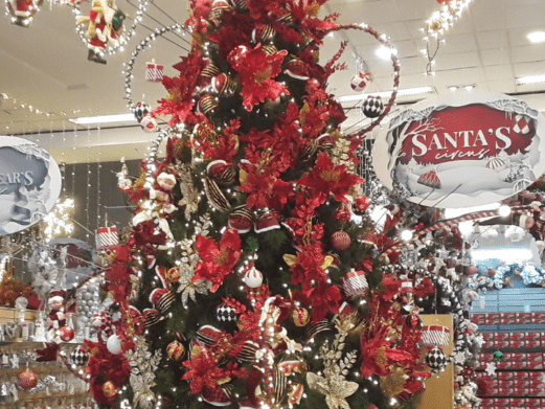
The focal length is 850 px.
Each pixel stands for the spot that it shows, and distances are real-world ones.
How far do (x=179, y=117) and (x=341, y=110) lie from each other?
2.13 ft

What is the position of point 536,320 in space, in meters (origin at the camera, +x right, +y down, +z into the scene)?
(3.34, 1.48, 11.09)

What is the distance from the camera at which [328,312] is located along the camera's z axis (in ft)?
10.5

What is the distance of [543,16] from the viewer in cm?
754

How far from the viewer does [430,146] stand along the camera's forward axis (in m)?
4.21

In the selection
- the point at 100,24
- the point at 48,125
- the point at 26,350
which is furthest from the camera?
the point at 48,125

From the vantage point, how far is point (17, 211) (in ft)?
16.8

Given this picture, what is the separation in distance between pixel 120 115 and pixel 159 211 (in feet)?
24.6

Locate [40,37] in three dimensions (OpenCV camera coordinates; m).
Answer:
(-2.13, -1.54, 7.69)

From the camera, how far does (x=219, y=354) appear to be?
3.08 meters

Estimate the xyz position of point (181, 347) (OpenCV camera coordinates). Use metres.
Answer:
(-0.34, 0.54, 3.15)

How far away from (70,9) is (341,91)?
12.4 ft

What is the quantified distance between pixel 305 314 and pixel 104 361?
88 cm

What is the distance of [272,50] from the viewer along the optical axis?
132 inches

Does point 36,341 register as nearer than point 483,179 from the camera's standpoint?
No

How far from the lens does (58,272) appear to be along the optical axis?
732cm

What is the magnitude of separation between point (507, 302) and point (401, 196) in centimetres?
767

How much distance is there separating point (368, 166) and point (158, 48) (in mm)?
2627

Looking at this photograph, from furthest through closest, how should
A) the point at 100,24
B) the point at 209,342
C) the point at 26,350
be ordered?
the point at 26,350
the point at 100,24
the point at 209,342

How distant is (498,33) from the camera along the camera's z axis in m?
7.97

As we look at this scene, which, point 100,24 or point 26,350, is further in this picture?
point 26,350

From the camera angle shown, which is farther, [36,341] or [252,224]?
[36,341]

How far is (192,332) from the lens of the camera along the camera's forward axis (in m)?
3.18
